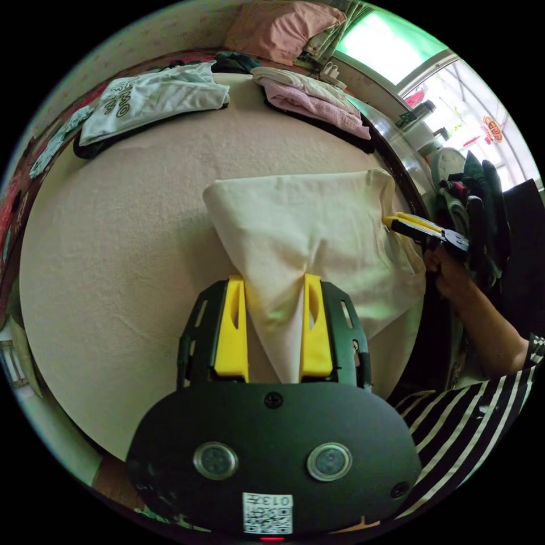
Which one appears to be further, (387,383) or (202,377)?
(387,383)

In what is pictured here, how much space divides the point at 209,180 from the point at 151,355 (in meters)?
0.23

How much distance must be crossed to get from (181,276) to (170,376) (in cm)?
11.4

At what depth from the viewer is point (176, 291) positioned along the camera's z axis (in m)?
0.15

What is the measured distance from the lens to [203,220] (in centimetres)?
17.0

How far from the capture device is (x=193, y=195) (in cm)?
16.9

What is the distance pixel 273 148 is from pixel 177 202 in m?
0.18

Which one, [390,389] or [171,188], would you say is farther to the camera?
[390,389]

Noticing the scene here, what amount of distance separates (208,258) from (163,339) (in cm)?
10.4

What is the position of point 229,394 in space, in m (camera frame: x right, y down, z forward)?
(-0.017, 0.043, 0.047)

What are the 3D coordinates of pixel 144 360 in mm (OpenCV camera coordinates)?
(-147, 95, 126)

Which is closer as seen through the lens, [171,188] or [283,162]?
[171,188]

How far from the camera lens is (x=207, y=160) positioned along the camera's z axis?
0.18m

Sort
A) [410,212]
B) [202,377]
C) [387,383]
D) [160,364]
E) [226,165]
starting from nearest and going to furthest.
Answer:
[202,377] < [160,364] < [226,165] < [387,383] < [410,212]

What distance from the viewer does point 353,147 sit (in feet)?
0.98

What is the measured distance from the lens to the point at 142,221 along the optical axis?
0.14 m

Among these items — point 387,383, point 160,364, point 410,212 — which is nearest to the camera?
point 160,364

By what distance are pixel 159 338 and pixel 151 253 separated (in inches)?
3.74

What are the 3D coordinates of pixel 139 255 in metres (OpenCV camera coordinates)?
(-0.156, -0.024, 0.141)

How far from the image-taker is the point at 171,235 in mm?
156

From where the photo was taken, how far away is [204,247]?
0.17m

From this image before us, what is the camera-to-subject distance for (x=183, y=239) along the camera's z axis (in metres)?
0.16

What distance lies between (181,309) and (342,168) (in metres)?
0.37
